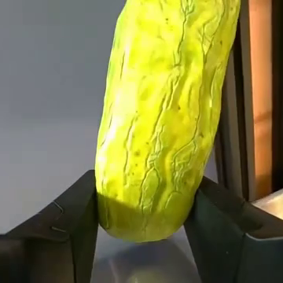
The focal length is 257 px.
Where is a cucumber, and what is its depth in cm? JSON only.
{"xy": [166, 110], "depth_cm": 7.2}
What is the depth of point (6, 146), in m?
0.160
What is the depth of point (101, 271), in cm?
21.5
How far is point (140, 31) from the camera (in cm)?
7.0
